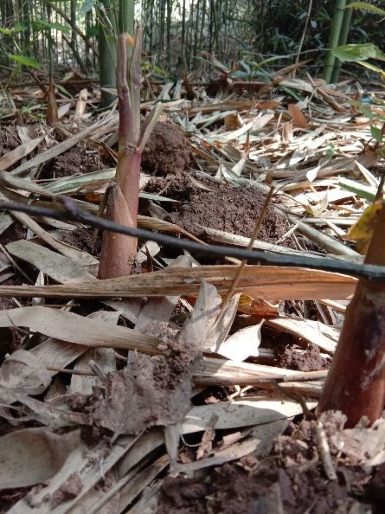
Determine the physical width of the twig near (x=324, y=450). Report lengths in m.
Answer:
0.005
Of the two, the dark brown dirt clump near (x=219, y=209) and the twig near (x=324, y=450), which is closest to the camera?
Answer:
twig
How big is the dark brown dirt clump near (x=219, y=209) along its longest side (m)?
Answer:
0.096
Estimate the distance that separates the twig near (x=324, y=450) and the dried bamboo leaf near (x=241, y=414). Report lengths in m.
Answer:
0.049
